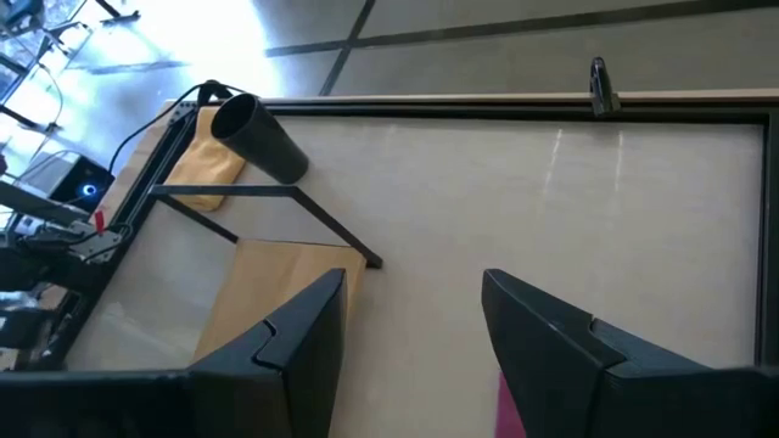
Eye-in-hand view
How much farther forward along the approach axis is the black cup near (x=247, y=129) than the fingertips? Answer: 0.404 metres
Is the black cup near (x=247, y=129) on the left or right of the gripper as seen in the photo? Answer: left
